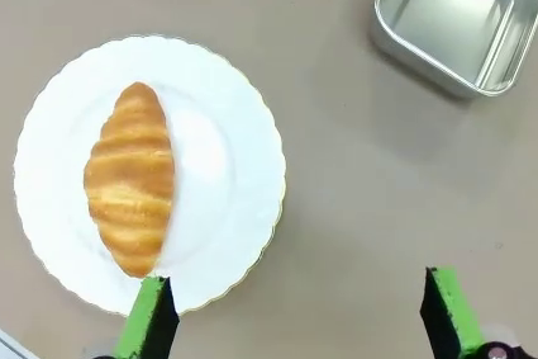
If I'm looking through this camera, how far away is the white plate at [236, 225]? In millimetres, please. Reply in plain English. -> Along the camera's viewing axis, the white plate at [236, 225] is 349 millimetres out.
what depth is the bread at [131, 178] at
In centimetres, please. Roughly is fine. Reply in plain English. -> The camera is separated from the bread at [131, 178] by 31 centimetres.
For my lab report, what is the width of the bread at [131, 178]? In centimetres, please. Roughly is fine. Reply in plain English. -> To fit around the bread at [131, 178], the fingers should spread 7 centimetres.
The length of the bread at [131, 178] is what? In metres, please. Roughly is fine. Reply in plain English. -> At its longest, the bread at [131, 178] measures roughly 0.14 metres.
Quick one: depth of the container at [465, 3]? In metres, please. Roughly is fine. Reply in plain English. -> From the viewpoint of this photo, the container at [465, 3] is 0.38 metres away.
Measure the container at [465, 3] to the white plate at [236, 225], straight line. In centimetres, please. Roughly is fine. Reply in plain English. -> The actual distance between the container at [465, 3] and the white plate at [236, 225] is close to 28 centimetres.
